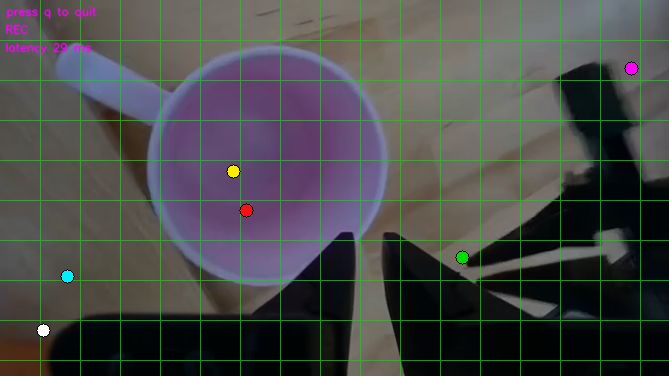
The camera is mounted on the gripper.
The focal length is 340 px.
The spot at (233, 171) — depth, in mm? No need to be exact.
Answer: 195
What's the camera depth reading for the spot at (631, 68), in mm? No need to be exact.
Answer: 332
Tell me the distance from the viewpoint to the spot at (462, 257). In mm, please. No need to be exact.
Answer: 300
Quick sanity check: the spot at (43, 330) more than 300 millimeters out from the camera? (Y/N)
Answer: N
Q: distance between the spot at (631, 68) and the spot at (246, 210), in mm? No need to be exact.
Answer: 394
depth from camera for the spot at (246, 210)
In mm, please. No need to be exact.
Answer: 193
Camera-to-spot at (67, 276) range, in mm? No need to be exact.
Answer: 146
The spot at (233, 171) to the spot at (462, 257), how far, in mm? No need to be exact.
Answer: 213
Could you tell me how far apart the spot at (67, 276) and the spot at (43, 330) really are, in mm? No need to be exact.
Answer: 27
